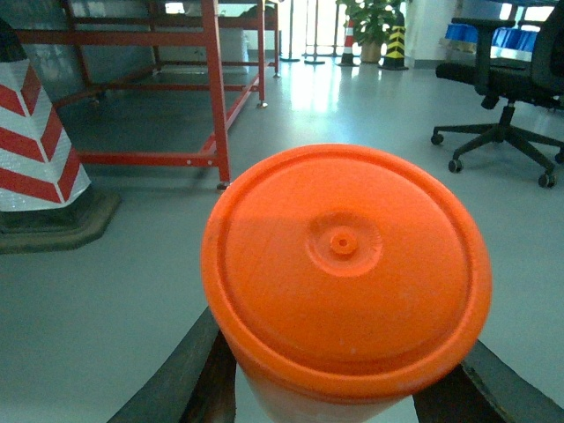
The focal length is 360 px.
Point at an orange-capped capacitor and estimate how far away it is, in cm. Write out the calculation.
Pixel: (344, 274)
Edge pixels: (281, 152), (410, 394)
Span in the image = √((410 − 281)² + (394 − 152)²) = 274 px
Physical span ≈ 4.8 cm
Depth = focal length × physical span / span in the image = 360 × 4.8 / 274 = 6.3 cm
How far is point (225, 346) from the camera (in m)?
0.075
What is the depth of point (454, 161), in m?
1.673
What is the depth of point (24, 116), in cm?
100.3
